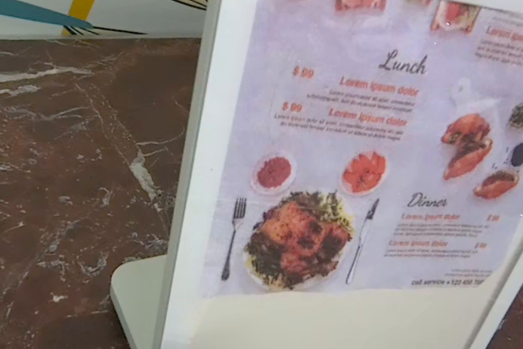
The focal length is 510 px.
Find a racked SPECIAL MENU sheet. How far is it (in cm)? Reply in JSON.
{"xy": [409, 111], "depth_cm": 16.8}
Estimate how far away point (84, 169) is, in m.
0.35
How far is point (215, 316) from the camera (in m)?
0.19
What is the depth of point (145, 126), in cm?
39.3
